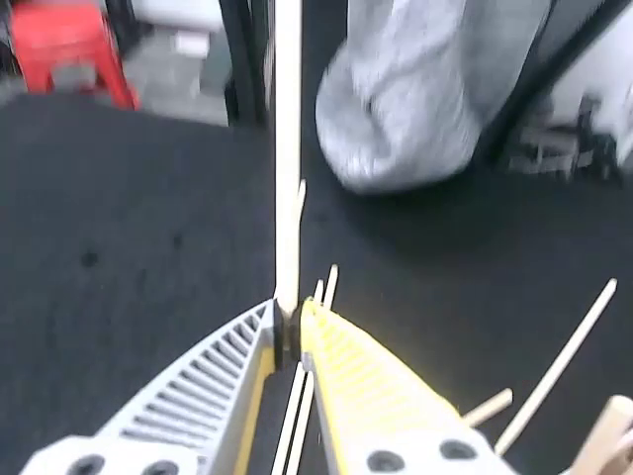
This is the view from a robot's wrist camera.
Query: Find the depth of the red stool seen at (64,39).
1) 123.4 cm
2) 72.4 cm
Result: 1
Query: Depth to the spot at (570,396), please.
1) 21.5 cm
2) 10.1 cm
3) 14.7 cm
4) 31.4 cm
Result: 4
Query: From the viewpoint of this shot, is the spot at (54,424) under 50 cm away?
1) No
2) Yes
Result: 2
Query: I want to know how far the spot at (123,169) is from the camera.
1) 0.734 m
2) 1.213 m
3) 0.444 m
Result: 3
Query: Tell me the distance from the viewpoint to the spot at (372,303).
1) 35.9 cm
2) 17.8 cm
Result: 1
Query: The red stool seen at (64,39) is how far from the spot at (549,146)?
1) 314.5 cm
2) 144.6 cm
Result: 2
